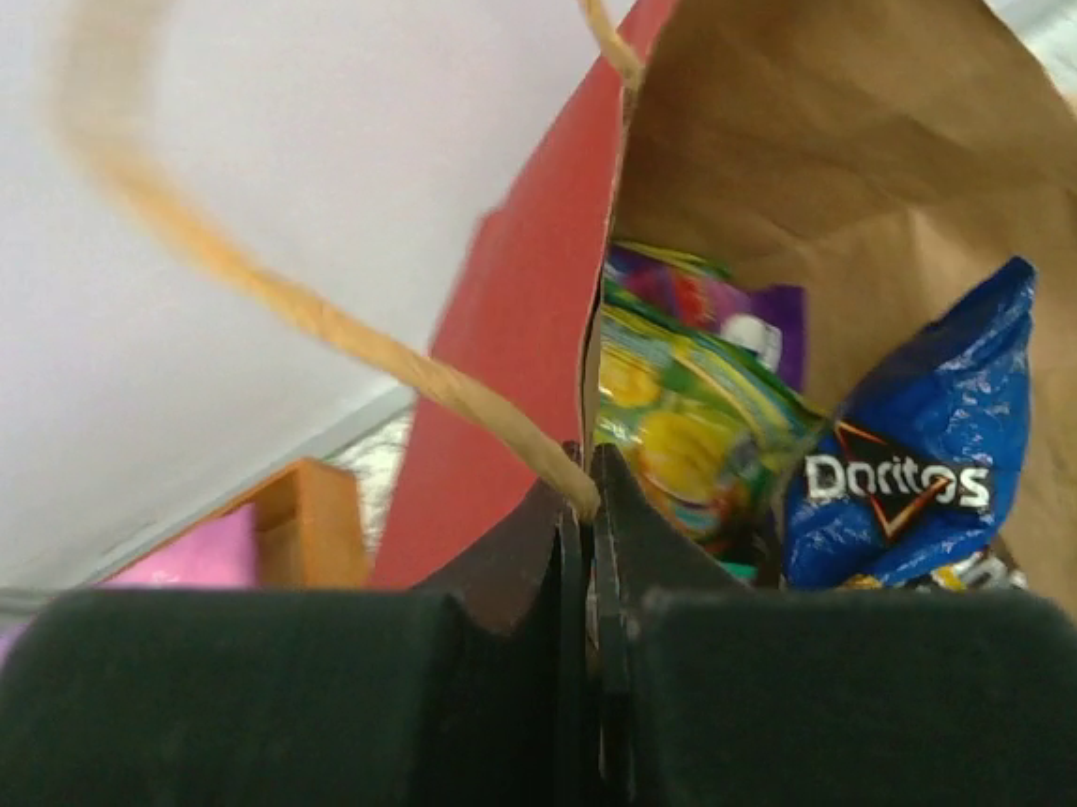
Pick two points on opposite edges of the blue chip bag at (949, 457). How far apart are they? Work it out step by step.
Physical span: about 5.6 cm
Opposite edges: (860, 384), (1009, 507)
Span in pixels = sqrt((1009 - 860)^2 + (507 - 384)^2) = 193 px
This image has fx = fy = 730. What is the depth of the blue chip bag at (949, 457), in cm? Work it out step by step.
Depth = focal length * physical span / span in pixels = 730 * 5.6 / 193 = 21.2 cm
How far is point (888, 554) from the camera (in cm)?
20.6
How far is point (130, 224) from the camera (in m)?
0.365
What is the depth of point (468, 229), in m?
0.435
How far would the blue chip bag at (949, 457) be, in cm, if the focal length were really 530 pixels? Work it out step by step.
Depth = focal length * physical span / span in pixels = 530 * 5.6 / 193 = 15.4 cm
